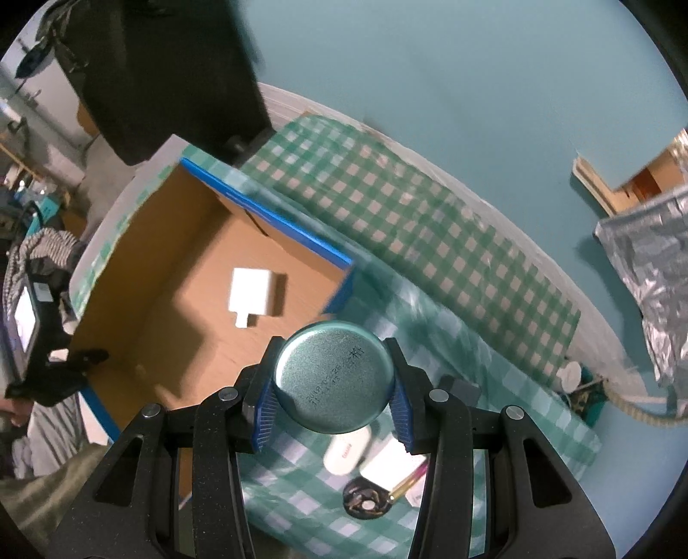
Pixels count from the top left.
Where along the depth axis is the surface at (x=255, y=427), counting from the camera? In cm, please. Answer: Approx. 6.5 centimetres.
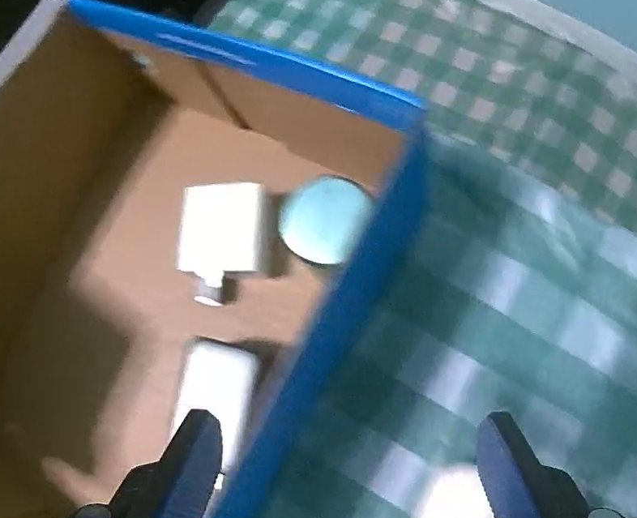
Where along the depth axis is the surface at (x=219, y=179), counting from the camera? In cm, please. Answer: Approx. 31.1 centimetres.
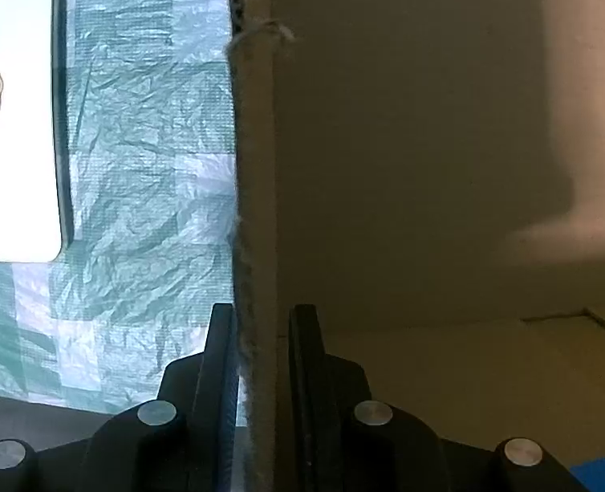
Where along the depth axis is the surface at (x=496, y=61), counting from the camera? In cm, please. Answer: Approx. 15.0 centimetres.
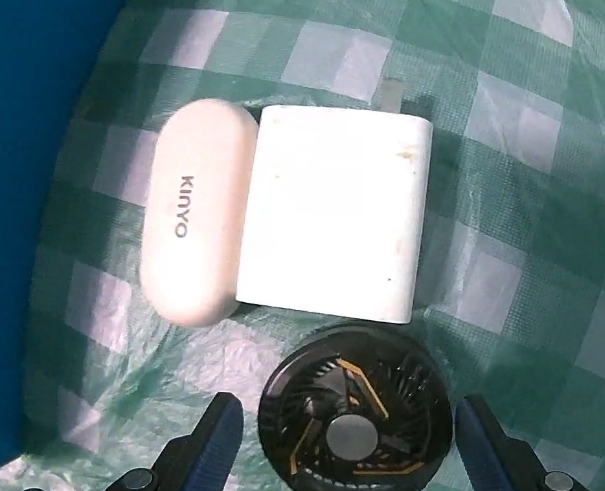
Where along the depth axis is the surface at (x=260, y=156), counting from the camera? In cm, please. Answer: Approx. 11.2 centimetres.
